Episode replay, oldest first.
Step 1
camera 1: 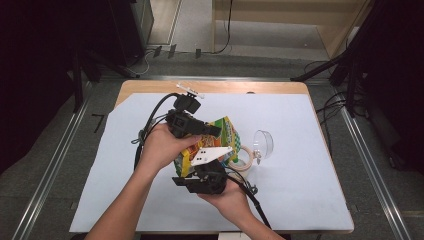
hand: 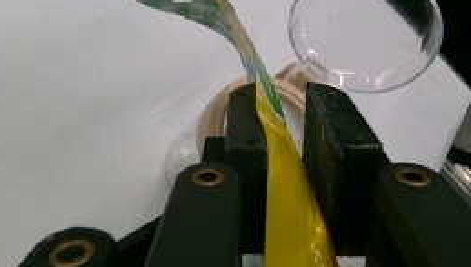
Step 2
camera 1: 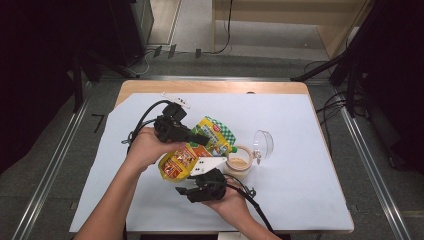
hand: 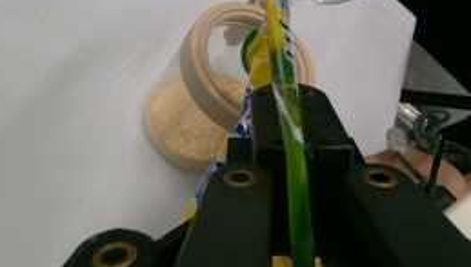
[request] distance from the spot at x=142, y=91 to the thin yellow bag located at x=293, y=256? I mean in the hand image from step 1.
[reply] I'd say 24.6 cm.
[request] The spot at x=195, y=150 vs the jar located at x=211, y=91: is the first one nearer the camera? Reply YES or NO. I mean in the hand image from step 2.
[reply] NO
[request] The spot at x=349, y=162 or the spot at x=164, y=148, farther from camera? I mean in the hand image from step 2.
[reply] I think the spot at x=164, y=148.
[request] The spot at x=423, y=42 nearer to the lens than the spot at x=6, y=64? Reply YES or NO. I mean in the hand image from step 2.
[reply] NO
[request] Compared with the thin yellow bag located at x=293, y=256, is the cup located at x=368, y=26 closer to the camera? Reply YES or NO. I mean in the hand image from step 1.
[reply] NO
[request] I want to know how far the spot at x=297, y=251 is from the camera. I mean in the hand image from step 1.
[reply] 7.6 cm.
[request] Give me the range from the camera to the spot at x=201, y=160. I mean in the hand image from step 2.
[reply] The depth is 26.5 cm.
